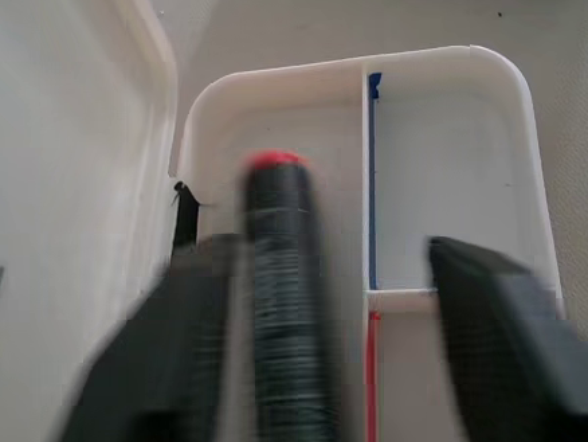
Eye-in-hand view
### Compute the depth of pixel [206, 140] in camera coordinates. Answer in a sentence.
Measured from the camera, pixel [206, 140] is 15.8 centimeters away.

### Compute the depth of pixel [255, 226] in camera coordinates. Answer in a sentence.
Measured from the camera, pixel [255, 226] is 12.8 centimeters away.

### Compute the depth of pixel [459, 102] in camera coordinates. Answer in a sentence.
Measured from the camera, pixel [459, 102] is 14.3 centimeters away.

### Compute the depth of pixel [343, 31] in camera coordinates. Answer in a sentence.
Measured from the camera, pixel [343, 31] is 16.8 centimeters away.

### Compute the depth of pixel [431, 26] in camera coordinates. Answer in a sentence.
Measured from the camera, pixel [431, 26] is 15.8 centimeters away.

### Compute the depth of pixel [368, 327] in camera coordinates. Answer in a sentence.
Measured from the camera, pixel [368, 327] is 12.1 centimeters away.

